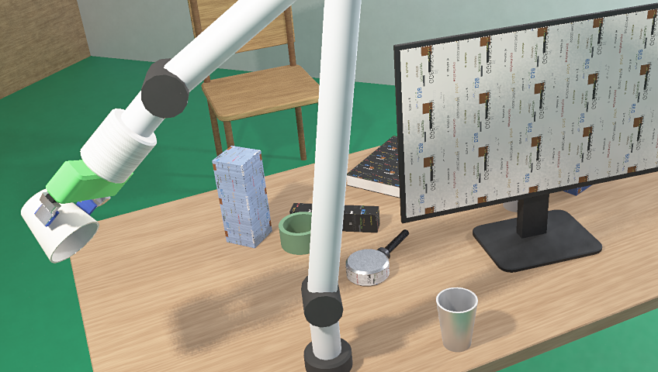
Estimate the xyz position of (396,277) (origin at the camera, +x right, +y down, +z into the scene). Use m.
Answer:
(0.131, 0.178, 1.440)

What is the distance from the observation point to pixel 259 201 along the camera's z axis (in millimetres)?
1556

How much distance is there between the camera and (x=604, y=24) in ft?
4.295

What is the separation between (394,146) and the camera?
1879 mm

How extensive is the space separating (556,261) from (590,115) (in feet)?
0.943

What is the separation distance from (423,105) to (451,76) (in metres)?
0.071

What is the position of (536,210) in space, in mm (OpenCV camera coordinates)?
(417, 49, 1478)

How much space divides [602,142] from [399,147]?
0.417m

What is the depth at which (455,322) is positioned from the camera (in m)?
1.199

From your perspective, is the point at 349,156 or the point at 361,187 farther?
the point at 349,156

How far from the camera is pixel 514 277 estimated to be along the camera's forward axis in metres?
1.409

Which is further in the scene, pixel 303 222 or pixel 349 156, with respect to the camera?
pixel 349 156

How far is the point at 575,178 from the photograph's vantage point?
1.452 m

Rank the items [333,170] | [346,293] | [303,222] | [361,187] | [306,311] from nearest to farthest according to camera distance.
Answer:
[333,170] → [306,311] → [346,293] → [303,222] → [361,187]

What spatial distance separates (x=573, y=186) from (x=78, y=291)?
1015mm

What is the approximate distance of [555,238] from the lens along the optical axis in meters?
1.493

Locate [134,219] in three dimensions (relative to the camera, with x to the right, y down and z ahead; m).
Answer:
(-0.454, 0.079, 1.720)

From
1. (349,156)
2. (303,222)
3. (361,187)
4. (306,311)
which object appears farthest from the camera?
(349,156)

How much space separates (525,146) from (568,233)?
0.780ft

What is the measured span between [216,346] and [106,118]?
50.0 centimetres

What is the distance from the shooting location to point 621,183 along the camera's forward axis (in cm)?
168.2

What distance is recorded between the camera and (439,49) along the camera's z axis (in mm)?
1255

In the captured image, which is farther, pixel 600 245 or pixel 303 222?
pixel 303 222
